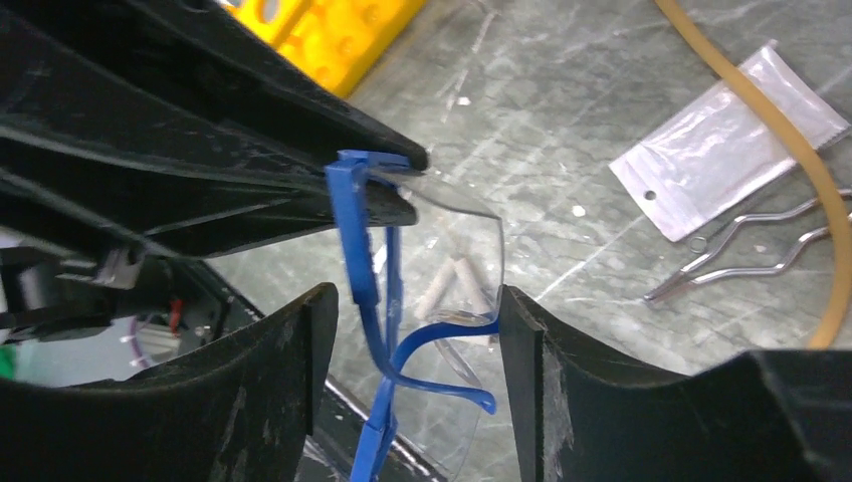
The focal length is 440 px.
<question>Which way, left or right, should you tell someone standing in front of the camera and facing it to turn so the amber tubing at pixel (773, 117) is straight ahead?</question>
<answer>left</answer>
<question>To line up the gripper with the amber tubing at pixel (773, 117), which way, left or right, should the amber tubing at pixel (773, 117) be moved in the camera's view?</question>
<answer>left</answer>
